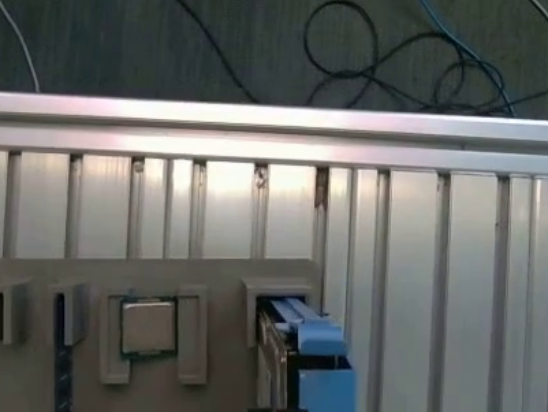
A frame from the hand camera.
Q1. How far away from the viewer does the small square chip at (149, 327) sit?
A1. 13.0 inches

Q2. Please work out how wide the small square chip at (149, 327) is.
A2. 1.2 inches

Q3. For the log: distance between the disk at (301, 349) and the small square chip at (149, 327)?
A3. 6.1 inches

